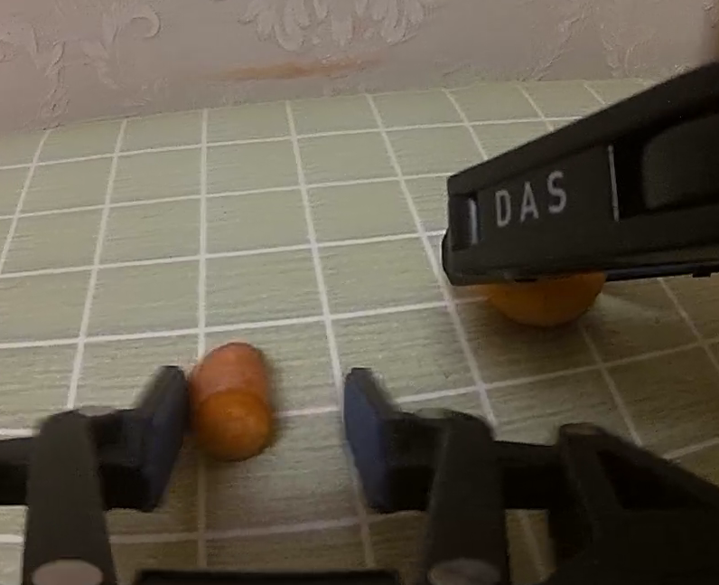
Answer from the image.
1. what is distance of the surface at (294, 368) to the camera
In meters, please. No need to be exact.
About 0.19 meters.
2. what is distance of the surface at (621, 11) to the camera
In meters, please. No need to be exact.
About 0.33 meters.
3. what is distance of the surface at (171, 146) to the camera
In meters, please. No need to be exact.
About 0.27 meters.
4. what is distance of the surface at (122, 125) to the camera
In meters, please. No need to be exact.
About 0.29 meters.
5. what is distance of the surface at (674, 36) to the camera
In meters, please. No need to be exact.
About 0.34 meters.
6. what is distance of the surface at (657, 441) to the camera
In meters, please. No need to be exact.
About 0.16 meters.
